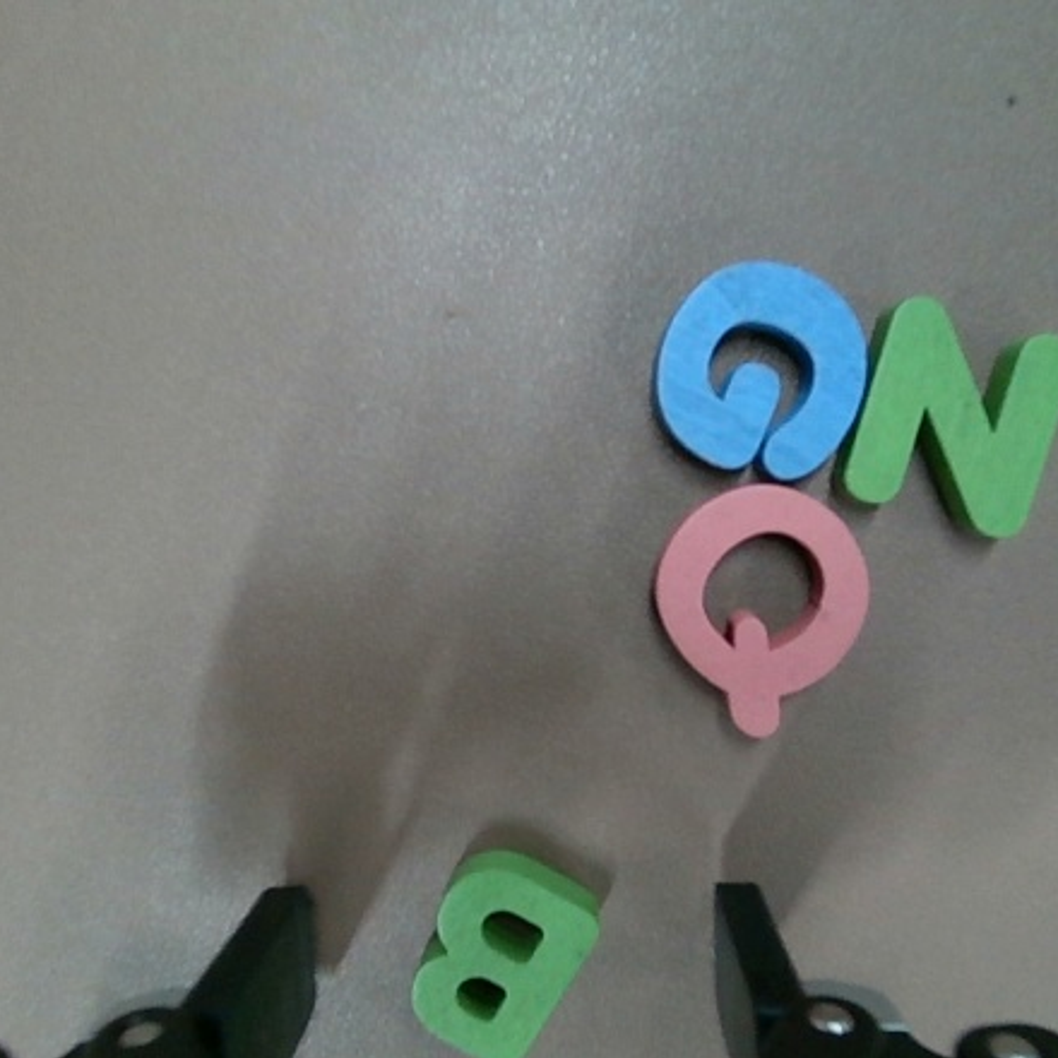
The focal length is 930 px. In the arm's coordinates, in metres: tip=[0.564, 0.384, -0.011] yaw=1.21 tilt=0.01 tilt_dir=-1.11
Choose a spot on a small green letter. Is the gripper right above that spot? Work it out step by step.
Small green letter: at (515, 936)
Where the gripper would land: (511, 919)
Error right in the image ~ 0.001 m
Error up in the image ~ 0.003 m
Image right, in the arm's axes = (cos(yaw), sin(yaw)) = (cos(1.21), sin(1.21)) = (0.353, 0.936)
Image up, in the arm's axes = (-sin(yaw), cos(yaw)) = (-0.936, 0.353)
Move = error right * image right + error up * image up = 0.001 * (0.353, 0.936) + 0.003 * (-0.936, 0.353) = (-0.002, 0.002) m
Goal = tip + move = (0.564, 0.384) + (-0.002, 0.002) = (0.562, 0.386) m
Distance to move = sqrt((-0.002)**2 + 0.002**2) = 0.003 m
Lined up (within 0.02 m)? 0.003 < 0.02, so yes
